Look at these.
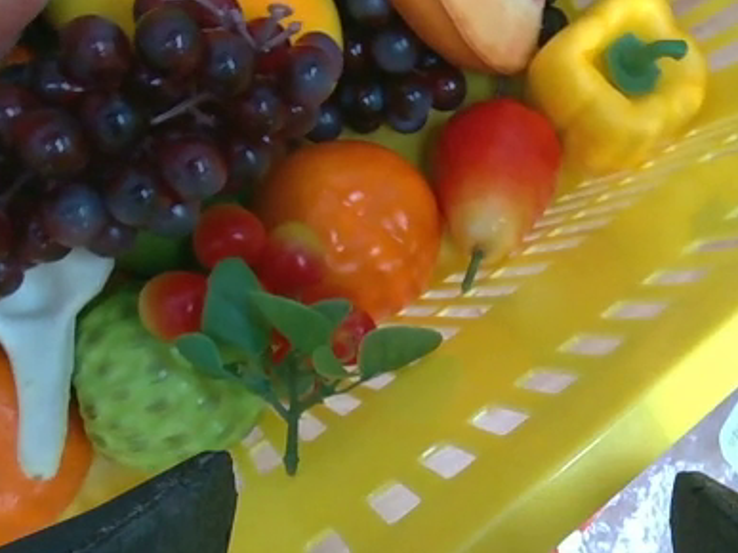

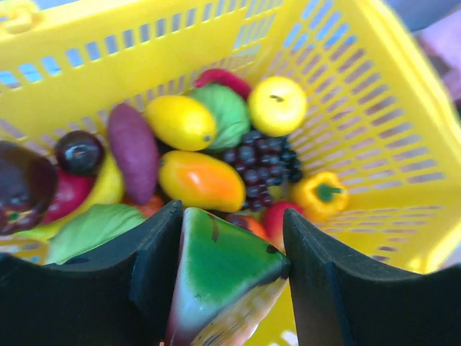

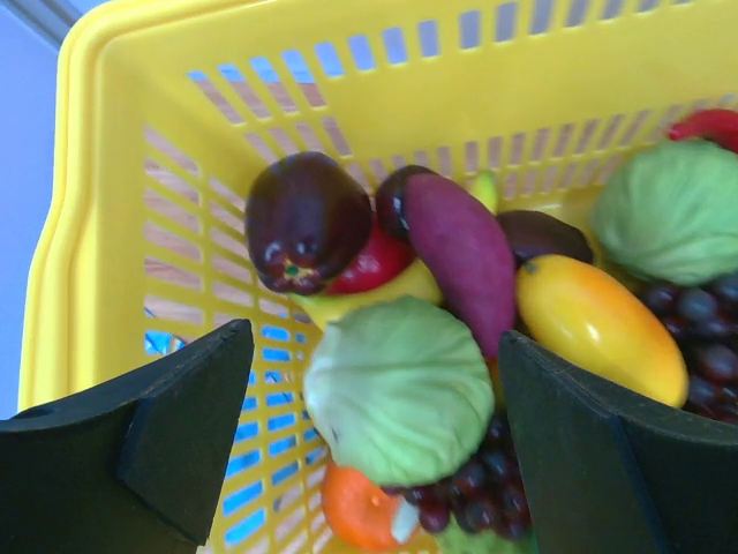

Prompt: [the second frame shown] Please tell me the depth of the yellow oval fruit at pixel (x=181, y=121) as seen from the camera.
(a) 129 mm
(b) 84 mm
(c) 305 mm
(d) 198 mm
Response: c

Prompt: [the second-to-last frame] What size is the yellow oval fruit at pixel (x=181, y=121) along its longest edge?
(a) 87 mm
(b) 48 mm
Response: a

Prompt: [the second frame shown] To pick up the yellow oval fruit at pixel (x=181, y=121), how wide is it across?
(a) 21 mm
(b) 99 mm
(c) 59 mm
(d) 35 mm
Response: c

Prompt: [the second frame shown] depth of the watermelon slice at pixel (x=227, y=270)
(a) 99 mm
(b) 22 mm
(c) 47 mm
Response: a

